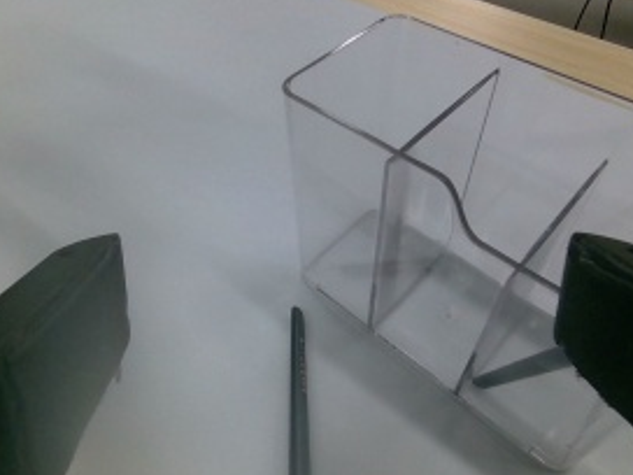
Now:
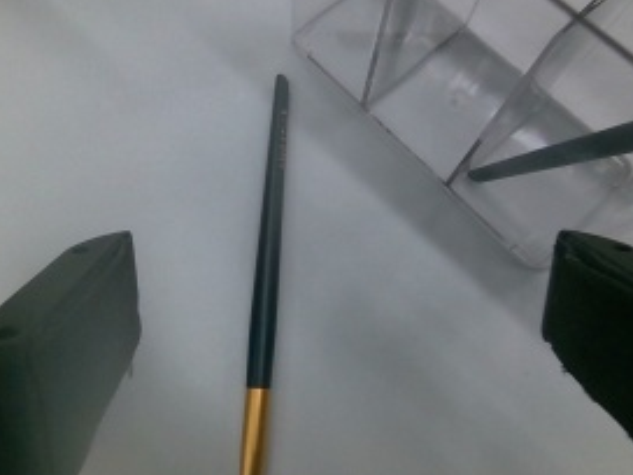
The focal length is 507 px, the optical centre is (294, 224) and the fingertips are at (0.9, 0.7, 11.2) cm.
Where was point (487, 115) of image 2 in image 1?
[478, 326]
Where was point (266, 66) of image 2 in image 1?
[281, 300]
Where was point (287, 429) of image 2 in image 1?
out of view
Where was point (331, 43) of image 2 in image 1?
[336, 275]
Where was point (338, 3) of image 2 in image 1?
[337, 241]
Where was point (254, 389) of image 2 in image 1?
out of view
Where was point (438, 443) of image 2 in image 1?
out of view
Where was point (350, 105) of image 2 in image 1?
[359, 328]
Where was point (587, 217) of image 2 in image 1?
[592, 413]
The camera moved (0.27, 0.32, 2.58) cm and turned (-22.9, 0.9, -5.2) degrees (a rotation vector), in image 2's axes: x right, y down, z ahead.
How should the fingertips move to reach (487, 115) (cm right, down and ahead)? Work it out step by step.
Same point in image 1: (478, 326)
Lens distortion: small
Without the rotation = (478, 326) rotated by (22.9, -0.9, 5.2) degrees = (467, 137)
Parallax in y = 137 - 115 = 22 px
Pixels from centre = 137 - 224 = -87 px
Depth = (focal length · move down - pixels from centre · move ahead) / parallax = (507 · 0.32 - (-87) · 2.58) / 22 = (162.24 - (-224.46)) / 22 = 386.7 / 22 = 17.6 cm
Right of the camera = (x - centre x) · depth / focal length = (487 - 294) · 17.6 / 507 = 6.7 cm
Down from the camera = (y - centre y) · depth / focal length = (115 - 224) · 17.6 / 507 = -3.8 cm
From the fingertips = (right, down, depth) - fingertips = (6.7, -3.8, 17.6) - (0.9, 0.7, 11.2) = (5.8, -4.5, 6.4) cm
Between the fingers? no
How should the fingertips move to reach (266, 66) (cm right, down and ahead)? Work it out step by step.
Same point in image 1: (281, 300)
Lens distortion: small
Without the rotation = (281, 300) rotated by (22.9, -0.9, 5.2) degrees = (275, 92)
Parallax in y = 92 - 66 = 26 px
Pixels from centre = 92 - 224 = -132 px
Depth = (focal length · move down - pixels from centre · move ahead) / parallax = (507 · 0.32 - (-132) · 2.58) / 26 = (162.24 - (-340.56)) / 26 = 502.8 / 26 = 19.3 cm
Right of the camera = (x - centre x) · depth / focal length = (266 - 294) · 19.3 / 507 = -1.1 cm
Down from the camera = (y - centre y) · depth / focal length = (66 - 224) · 19.3 / 507 = -6.0 cm
From the fingertips = (right, down, depth) - fingertips = (-1.1, -6.0, 19.3) - (0.9, 0.7, 11.2) = (-2.0, -6.7, 8.1) cm
Between the fingers? no
